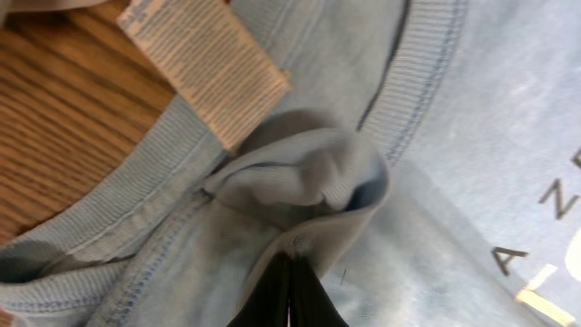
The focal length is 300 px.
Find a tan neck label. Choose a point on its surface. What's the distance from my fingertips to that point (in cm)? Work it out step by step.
Where the fingertips would meet: at (288, 268), depth ~ 9.5 cm
Tan neck label: at (188, 33), depth ~ 8.4 cm
Forward = object depth - fingertip depth = 8.4 - 9.5 = -1.1 cm
Right of the fingertips ~ -2.9 cm
Down from the fingertips ~ -7.1 cm
Total distance = sqrt(forward**2 + right**2 + down**2) = sqrt((-1.1)**2 + (-2.9)**2 + (-7.1)**2) = 7.7 cm
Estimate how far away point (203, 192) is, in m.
0.099
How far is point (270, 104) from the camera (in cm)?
9.1
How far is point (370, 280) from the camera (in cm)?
11.2
